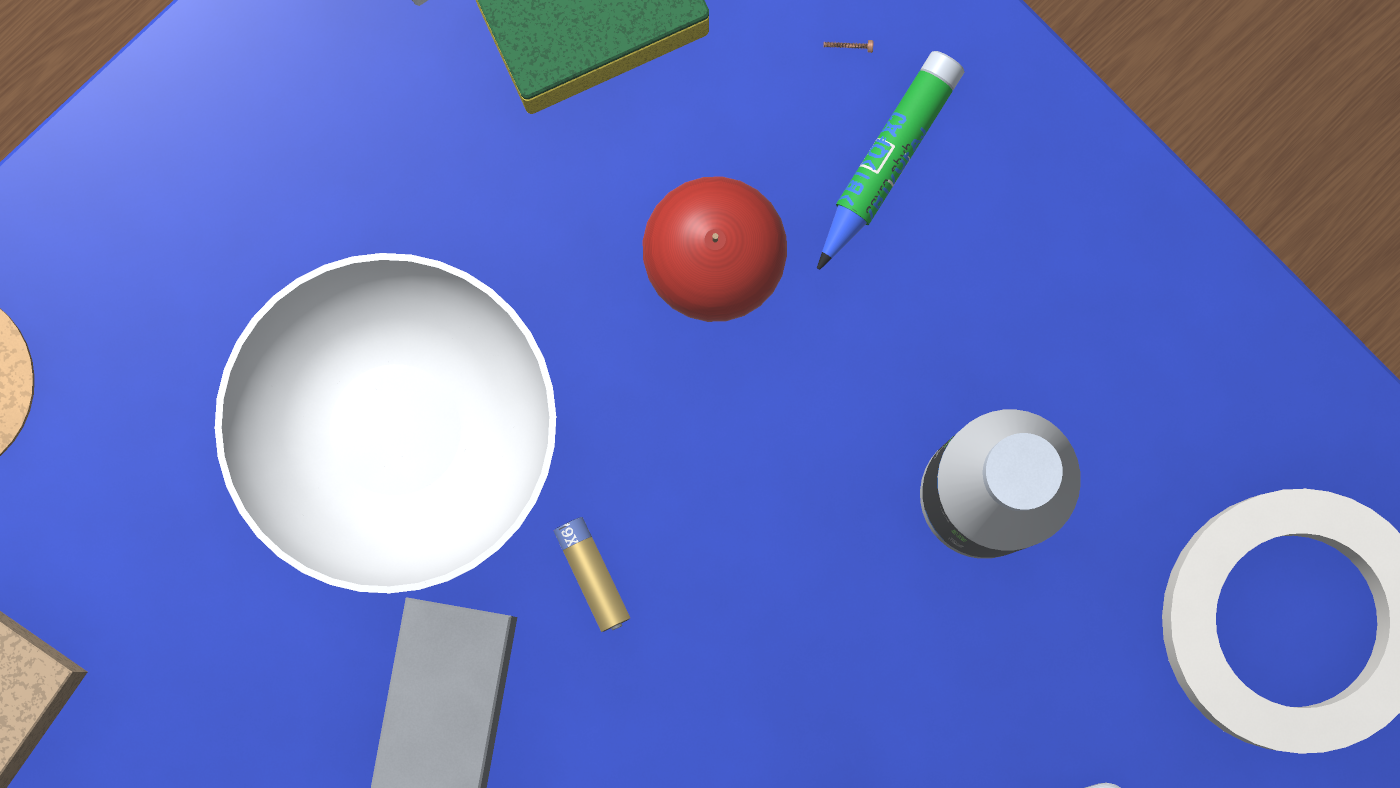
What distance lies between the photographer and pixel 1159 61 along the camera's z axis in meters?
2.084

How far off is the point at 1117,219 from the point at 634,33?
0.233 metres

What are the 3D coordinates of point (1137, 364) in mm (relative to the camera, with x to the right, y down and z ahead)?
(196, -13, 1298)

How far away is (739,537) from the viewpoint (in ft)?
4.234

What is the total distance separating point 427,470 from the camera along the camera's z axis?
1289 millimetres

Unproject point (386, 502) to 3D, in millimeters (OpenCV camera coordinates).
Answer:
(-139, 48, 1288)

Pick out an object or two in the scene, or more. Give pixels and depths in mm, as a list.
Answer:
- bottle [1000,485]: 1132 mm
- bowl [385,423]: 1291 mm

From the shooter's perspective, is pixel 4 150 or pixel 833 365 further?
pixel 4 150

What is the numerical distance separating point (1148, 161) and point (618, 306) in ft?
0.812

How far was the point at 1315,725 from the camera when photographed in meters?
1.259

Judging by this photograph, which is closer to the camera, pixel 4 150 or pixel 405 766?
pixel 405 766

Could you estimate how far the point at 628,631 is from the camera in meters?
1.287

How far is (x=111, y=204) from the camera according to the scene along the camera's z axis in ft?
4.279

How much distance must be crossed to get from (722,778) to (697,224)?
0.805 ft

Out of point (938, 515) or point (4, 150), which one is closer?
point (938, 515)

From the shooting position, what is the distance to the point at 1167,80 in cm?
208.3

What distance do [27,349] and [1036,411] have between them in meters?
0.451

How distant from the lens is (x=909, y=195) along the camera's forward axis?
1.305m
